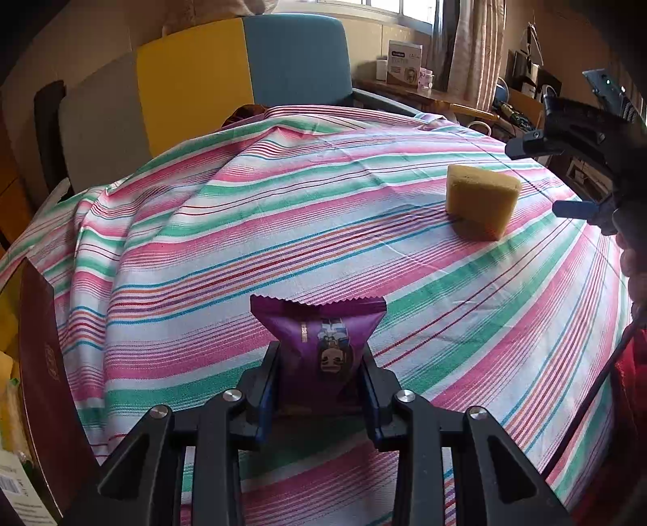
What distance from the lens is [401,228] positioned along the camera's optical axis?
20.0 centimetres

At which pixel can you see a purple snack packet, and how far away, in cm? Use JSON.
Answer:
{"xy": [320, 336], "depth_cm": 8.8}

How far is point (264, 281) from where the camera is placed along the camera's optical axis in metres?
0.16

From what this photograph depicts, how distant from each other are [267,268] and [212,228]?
7.1cm

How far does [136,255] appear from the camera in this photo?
15.6cm

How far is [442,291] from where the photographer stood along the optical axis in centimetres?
15.8

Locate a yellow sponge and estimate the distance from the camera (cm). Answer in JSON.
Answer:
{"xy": [481, 198], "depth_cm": 18.2}

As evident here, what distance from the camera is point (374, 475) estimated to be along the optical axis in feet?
0.29

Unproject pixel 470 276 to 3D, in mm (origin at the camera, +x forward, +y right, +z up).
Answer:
(166, 118, 4)

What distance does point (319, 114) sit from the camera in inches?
14.04

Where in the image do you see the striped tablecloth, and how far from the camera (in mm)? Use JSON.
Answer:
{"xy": [243, 227], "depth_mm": 195}

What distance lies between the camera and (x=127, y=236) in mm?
184

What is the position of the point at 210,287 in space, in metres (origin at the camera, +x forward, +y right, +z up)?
(0.156, -0.072, -0.003)

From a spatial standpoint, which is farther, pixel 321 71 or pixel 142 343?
pixel 321 71

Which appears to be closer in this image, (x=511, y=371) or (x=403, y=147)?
(x=511, y=371)

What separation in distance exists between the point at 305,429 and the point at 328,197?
0.19 metres

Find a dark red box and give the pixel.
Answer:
[45, 380]

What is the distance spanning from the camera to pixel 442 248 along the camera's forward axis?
18.5cm

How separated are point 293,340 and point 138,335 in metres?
0.11

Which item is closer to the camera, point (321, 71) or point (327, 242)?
point (327, 242)

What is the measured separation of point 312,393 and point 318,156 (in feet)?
0.92
